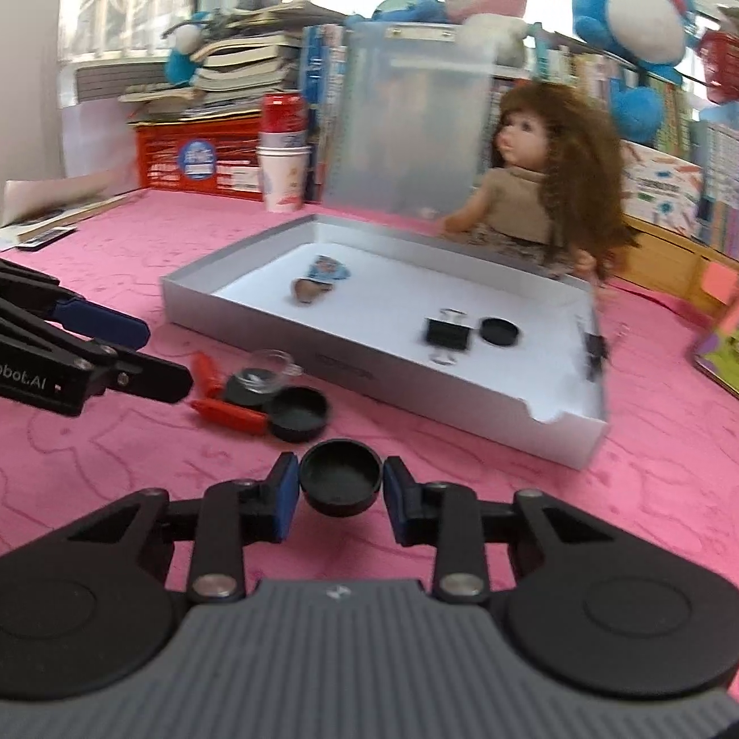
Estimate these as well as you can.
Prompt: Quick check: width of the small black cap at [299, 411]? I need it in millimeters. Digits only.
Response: 31

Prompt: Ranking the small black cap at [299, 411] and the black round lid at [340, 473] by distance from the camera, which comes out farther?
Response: small black cap

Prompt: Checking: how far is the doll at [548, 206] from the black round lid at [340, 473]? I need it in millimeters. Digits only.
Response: 383

